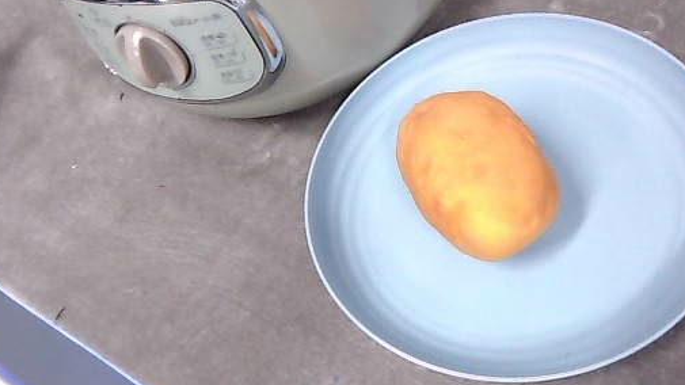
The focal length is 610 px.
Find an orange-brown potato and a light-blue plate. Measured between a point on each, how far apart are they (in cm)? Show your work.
Orange-brown potato: pixel (478, 172), depth ≈ 26.6 cm
Light-blue plate: pixel (632, 274), depth ≈ 28.4 cm
Offset across the image ≈ 8.8 cm
Depth offset = 28.4 − 26.6 = 1.8 cm
Total distance = √(offset across the image² + depth offset²) = √(8.8² + 1.8²) = 9.0 cm
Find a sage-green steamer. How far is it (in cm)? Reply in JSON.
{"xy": [239, 30], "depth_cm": 29.3}
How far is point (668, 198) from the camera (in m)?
0.291
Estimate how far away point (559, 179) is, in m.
0.311
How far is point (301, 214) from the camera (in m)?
0.353
